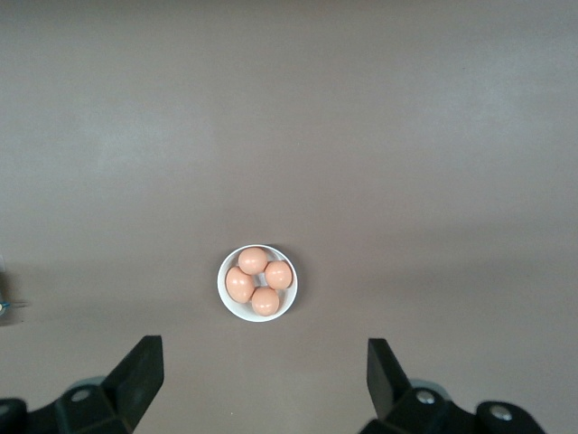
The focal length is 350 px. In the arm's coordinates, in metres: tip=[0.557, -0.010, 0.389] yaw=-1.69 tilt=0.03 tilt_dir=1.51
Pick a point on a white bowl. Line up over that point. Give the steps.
White bowl: at (244, 311)
Spot straight below the gripper: (290, 227)
Gap right in the image ≈ -0.071 m
Gap up in the image ≈ -0.123 m
Image right, in the arm's axes = (cos(yaw), sin(yaw)) = (cos(-1.69), sin(-1.69)) = (-0.119, -0.993)
Image up, in the arm's axes = (-sin(yaw), cos(yaw)) = (0.993, -0.119)
Move = gap right × image right + gap up × image up = -0.071 × (-0.119, -0.993) + (-0.123) × (0.993, -0.119) = (-0.114, 0.085) m
New position = tip + move = (0.557, -0.010) + (-0.114, 0.085) = (0.443, 0.075) m
Distance to move = √((-0.114)² + 0.085²) = 0.142 m
Lined up before moving (within 0.02 m)? 0.142 ≥ 0.02, so no
